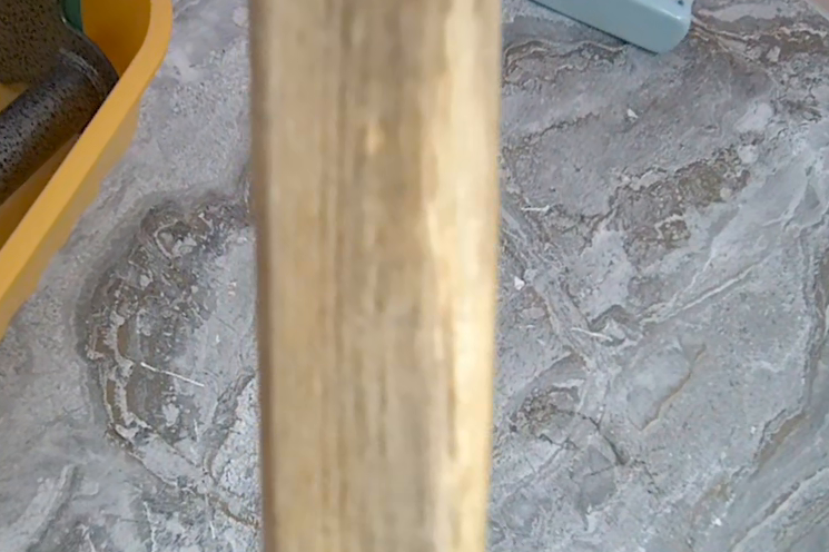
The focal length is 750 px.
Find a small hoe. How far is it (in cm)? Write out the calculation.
Location: (369, 270)
Opposite edges: (258, 359), (494, 359)
Size in the image = 494 − 258 = 236 px
True size ≈ 2.0 cm
Distance = focal length × true size ÷ size in the image = 750 × 2.0 ÷ 236 = 6.4 cm
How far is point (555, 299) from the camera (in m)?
0.370
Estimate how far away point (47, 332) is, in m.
0.293
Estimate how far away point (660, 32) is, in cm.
43.7
